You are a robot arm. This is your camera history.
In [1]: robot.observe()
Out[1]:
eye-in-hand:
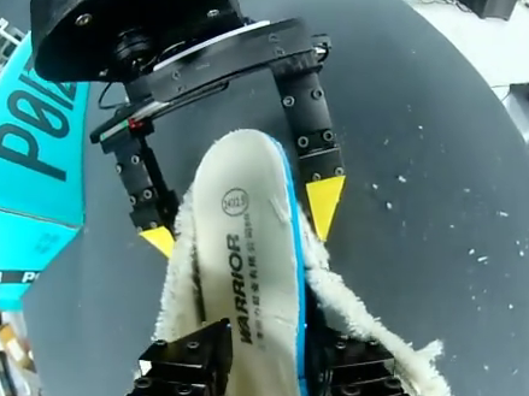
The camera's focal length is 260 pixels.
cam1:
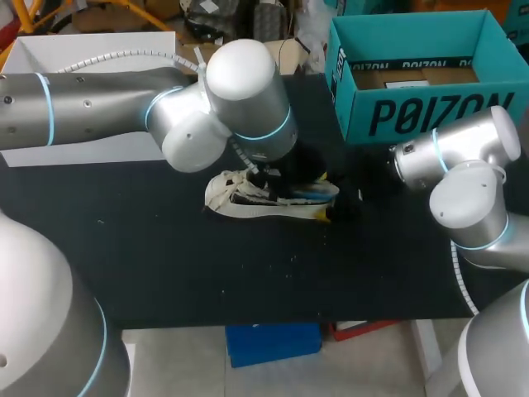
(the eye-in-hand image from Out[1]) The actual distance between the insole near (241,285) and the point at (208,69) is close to 9.6 centimetres.
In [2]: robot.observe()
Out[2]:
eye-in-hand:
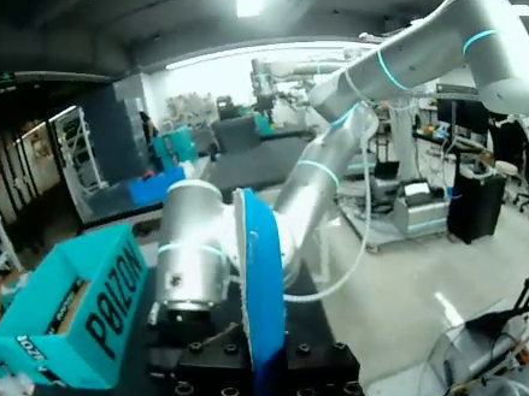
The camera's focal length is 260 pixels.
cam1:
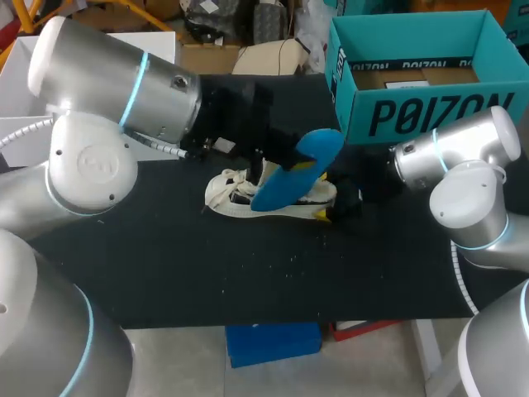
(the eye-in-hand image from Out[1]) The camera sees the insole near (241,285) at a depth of 10.6 centimetres.
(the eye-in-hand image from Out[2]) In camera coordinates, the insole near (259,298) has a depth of 8.7 centimetres.
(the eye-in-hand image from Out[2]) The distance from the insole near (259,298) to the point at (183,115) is 574.8 centimetres.
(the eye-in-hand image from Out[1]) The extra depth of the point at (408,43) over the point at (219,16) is 8.3 centimetres.
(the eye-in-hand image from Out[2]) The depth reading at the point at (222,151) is 220.7 centimetres.
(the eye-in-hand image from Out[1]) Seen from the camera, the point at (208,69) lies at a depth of 9.9 centimetres.
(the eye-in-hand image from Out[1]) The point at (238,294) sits 10.6 centimetres from the camera.
